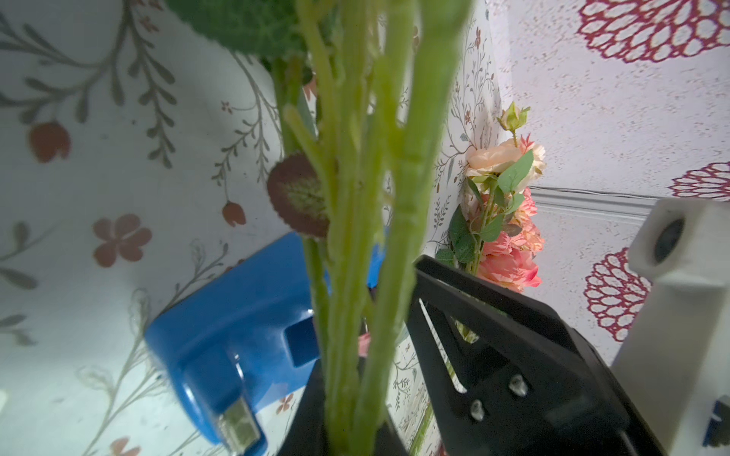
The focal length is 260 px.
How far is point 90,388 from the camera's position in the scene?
7.9 centimetres

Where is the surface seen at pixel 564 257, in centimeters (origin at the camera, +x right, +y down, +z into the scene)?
(51.1, 6.9, 59.7)

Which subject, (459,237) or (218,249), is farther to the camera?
(459,237)

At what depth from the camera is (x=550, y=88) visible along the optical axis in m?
0.383

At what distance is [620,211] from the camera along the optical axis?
1.812 feet

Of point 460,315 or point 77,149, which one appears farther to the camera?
point 460,315

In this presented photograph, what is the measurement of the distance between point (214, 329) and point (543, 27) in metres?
0.450

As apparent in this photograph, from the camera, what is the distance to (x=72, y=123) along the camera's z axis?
0.066 m

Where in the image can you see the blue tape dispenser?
(228, 340)

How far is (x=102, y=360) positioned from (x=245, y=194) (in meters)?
0.067

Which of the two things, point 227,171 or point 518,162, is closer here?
point 227,171

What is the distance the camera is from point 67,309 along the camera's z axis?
72 mm

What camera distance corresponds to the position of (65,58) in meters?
0.064

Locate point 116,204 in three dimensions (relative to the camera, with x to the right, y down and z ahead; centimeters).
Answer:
(-6.8, -0.6, 7.6)

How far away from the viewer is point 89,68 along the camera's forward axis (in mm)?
67

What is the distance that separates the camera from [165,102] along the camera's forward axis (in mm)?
80

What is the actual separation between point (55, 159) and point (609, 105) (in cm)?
57.9

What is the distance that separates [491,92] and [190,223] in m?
0.390
